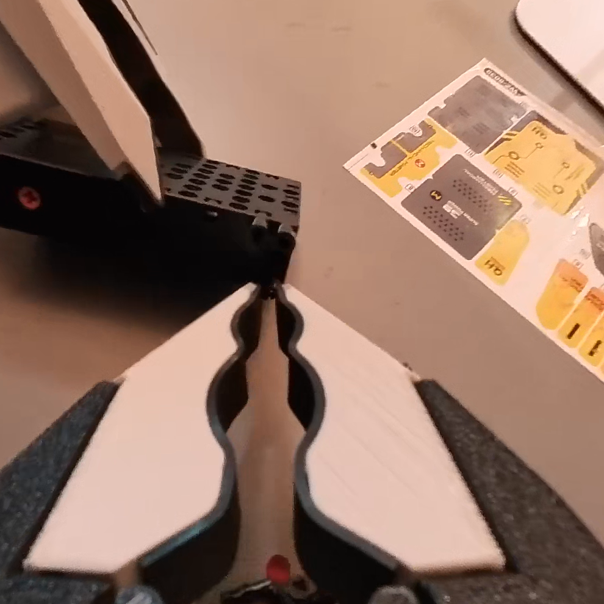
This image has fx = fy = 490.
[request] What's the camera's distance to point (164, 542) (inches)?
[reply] In this image, the depth of point (164, 542) is roughly 2.5in.
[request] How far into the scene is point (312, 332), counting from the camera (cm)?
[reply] From where the picture was taken, point (312, 332) is about 11.2cm away.
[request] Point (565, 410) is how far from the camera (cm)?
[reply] Relative to the camera, point (565, 410) sits at a depth of 20.3cm.
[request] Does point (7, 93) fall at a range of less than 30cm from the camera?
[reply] Yes
